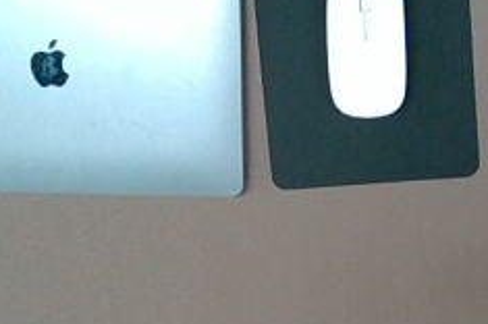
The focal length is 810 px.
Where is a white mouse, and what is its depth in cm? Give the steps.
Pixel: (366, 1)
Opposite edges: (327, 43), (403, 39)
Size in the image = sqrt((403 - 327)^2 + (43 - 39)^2) = 76 px
Real size ≈ 5.8 cm
Distance from the camera = focal length * real size / size in the image = 810 * 5.8 / 76 = 61.8 cm
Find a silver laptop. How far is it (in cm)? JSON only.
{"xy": [48, 57], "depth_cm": 62.7}
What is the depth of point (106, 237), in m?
0.658
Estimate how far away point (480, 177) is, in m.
0.637
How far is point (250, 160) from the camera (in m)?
0.642
